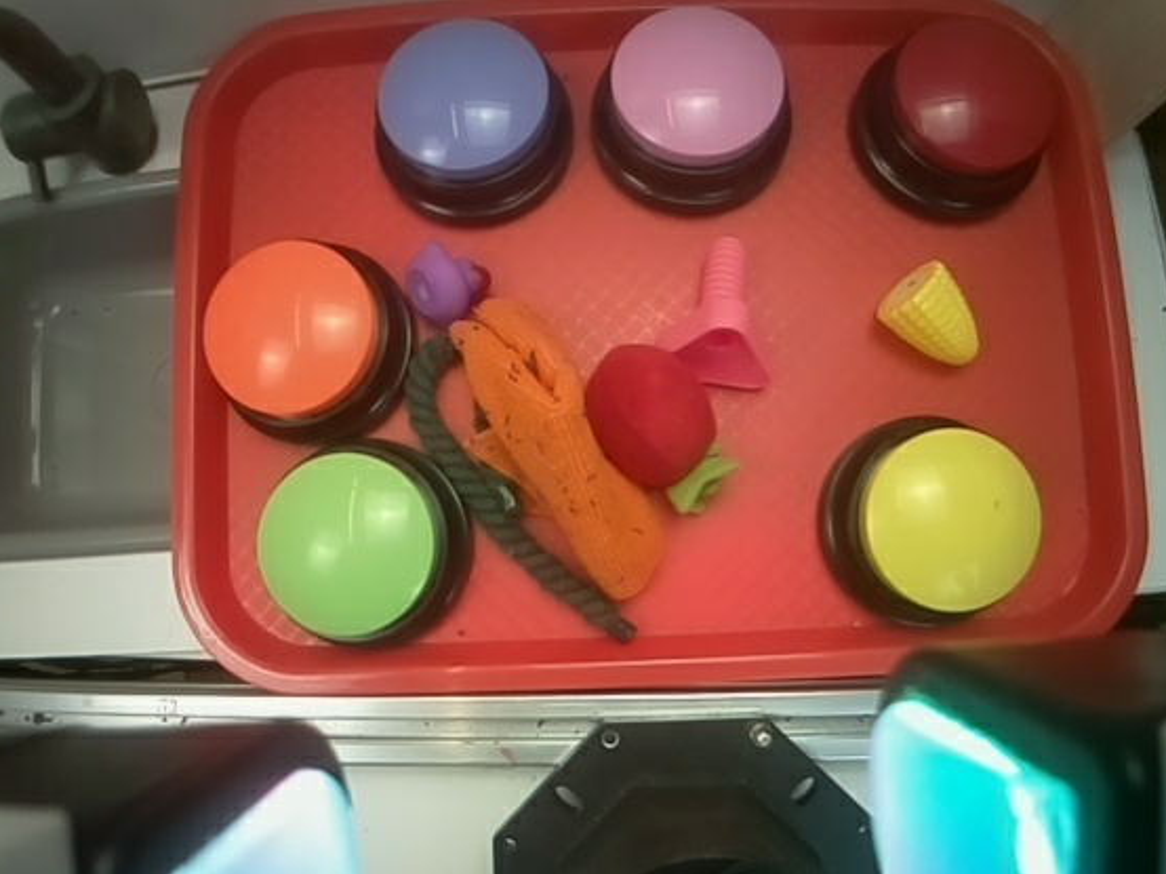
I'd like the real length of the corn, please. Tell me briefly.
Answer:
4.4 centimeters or so.
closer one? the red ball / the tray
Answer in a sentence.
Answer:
The red ball is nearer.
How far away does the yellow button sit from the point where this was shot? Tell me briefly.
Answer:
Close to 26.0 centimeters.
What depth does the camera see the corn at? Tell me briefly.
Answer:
Roughly 27.4 centimeters.
